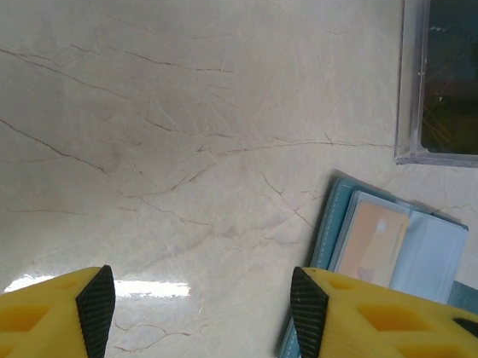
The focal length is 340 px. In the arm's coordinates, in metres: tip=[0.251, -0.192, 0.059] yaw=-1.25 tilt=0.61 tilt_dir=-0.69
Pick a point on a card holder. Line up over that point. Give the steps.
Card holder: pixel (434, 247)
Spot straight below the gripper: (145, 236)
Error right in the picture ~ 0.194 m
Error up in the picture ~ -0.043 m
Picture right, in the arm's axes = (cos(yaw), sin(yaw)) = (cos(-1.25), sin(-1.25)) = (0.315, -0.949)
Picture up, in the arm's axes = (-sin(yaw), cos(yaw)) = (0.949, 0.315)
Move = error right * picture right + error up * picture up = 0.194 * (0.315, -0.949) + (-0.043) * (0.949, 0.315) = (0.020, -0.198) m
Target = tip + move = (0.251, -0.192) + (0.020, -0.198) = (0.271, -0.390) m
Length of the move = sqrt(0.020**2 + (-0.198)**2) = 0.199 m
Lined up before the move (within 0.02 m)? 0.199 >= 0.02, so no
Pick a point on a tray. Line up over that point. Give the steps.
Tray: pixel (406, 64)
Spot straight below the gripper: (145, 236)
Error right in the picture ~ 0.158 m
Error up in the picture ~ 0.073 m
Picture right, in the arm's axes = (cos(yaw), sin(yaw)) = (cos(-1.25), sin(-1.25)) = (0.315, -0.949)
Picture up, in the arm's axes = (-sin(yaw), cos(yaw)) = (0.949, 0.315)
Move = error right * picture right + error up * picture up = 0.158 * (0.315, -0.949) + 0.073 * (0.949, 0.315) = (0.119, -0.127) m
Target = tip + move = (0.251, -0.192) + (0.119, -0.127) = (0.370, -0.319) m
Length of the move = sqrt(0.119**2 + (-0.127)**2) = 0.174 m
Lined up before the move (within 0.02 m)? 0.174 >= 0.02, so no
